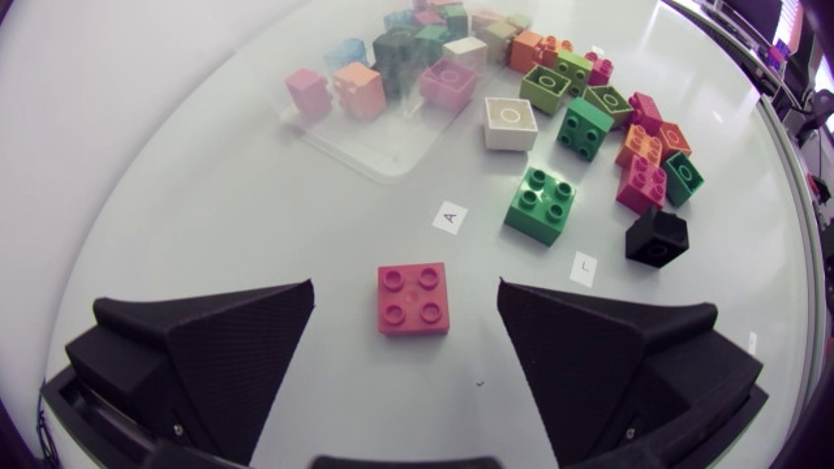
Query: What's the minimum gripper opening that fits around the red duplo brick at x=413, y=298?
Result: 3.2 centimetres
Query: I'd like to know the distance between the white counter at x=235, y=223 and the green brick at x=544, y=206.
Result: 19.7 centimetres
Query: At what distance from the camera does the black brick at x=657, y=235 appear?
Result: 11.4 centimetres
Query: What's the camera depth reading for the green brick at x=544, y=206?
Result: 14.4 centimetres
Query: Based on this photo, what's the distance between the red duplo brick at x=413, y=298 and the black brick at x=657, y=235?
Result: 13.4 centimetres
